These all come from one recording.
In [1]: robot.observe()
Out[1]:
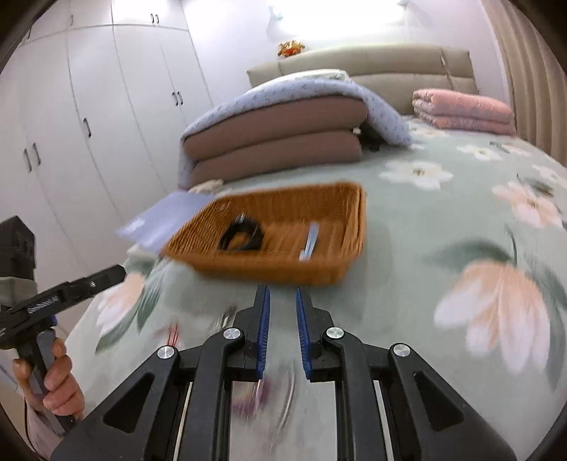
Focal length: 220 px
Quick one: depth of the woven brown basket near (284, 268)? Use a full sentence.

From where the picture was taken, the woven brown basket near (284, 268) is about 213 millimetres away.

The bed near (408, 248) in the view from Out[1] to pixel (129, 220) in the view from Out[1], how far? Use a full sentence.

In the real scene, the bed near (408, 248) in the view from Out[1] and pixel (129, 220) in the view from Out[1] are separated by 1369 millimetres, point to point.

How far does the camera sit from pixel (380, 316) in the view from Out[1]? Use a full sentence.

The range from the camera to pixel (380, 316) in the view from Out[1] is 197 millimetres.

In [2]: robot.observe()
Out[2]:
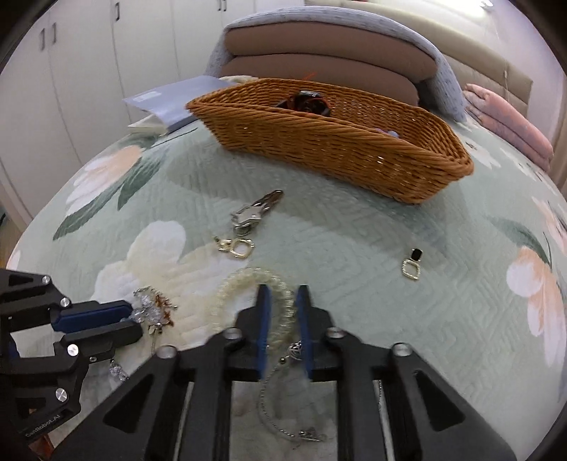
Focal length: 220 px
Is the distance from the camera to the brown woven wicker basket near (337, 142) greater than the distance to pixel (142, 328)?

yes

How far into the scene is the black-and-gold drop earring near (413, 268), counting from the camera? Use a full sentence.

Along the camera's viewing axis, the black-and-gold drop earring near (413, 268) is 132 millimetres out.

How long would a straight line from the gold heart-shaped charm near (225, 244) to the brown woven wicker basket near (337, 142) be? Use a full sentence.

The gold heart-shaped charm near (225, 244) and the brown woven wicker basket near (337, 142) sit about 113 millimetres from each other.

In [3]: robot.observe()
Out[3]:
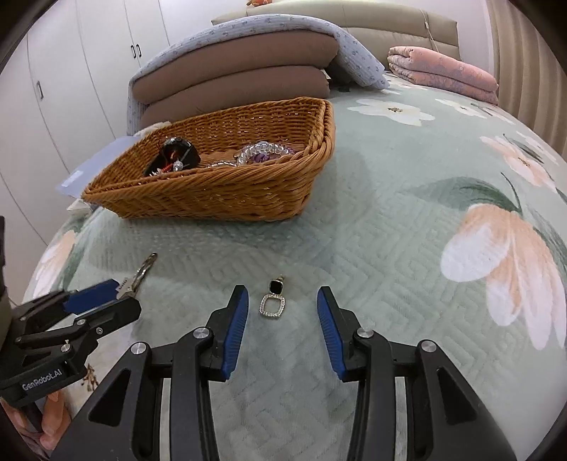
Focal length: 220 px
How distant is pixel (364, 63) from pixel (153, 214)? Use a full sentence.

The vector from pixel (153, 214) to pixel (364, 63) has a length of 624 millimetres.

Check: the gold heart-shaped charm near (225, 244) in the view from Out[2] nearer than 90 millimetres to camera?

no

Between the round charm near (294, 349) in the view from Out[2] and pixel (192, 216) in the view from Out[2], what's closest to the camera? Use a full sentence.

Of the round charm near (294, 349) in the view from Out[2] and pixel (192, 216) in the view from Out[2], the one in front from the camera's view is the round charm near (294, 349) in the view from Out[2].

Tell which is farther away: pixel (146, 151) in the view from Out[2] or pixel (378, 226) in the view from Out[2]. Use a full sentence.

As for pixel (146, 151) in the view from Out[2] and pixel (378, 226) in the view from Out[2], the farther away is pixel (146, 151) in the view from Out[2].

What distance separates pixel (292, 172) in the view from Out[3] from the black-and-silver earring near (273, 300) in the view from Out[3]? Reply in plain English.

Straight-line distance, pixel (292, 172) in the view from Out[3] to the black-and-silver earring near (273, 300) in the view from Out[3]: 76 millimetres.

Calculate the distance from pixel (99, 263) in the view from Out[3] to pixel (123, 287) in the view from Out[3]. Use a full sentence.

distance from pixel (99, 263) in the view from Out[3] to pixel (123, 287) in the view from Out[3] is roughly 90 millimetres

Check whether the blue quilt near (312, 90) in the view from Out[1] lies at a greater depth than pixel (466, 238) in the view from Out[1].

yes

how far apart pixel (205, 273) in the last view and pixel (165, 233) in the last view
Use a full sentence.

The vector from pixel (205, 273) in the last view to pixel (165, 233) in the last view has a length of 77 millimetres.

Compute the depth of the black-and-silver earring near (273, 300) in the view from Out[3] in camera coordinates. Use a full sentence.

Along the camera's viewing axis, the black-and-silver earring near (273, 300) in the view from Out[3] is 131 millimetres out.

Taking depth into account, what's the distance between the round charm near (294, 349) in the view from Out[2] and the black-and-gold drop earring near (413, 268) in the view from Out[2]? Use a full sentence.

The 3D distance between the round charm near (294, 349) in the view from Out[2] and the black-and-gold drop earring near (413, 268) in the view from Out[2] comes to 98 millimetres.

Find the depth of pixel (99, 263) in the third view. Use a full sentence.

Looking through the camera, pixel (99, 263) in the third view is about 184 millimetres away.

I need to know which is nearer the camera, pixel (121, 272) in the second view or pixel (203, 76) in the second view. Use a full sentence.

The nearer to the camera, of pixel (121, 272) in the second view and pixel (203, 76) in the second view, is pixel (121, 272) in the second view.

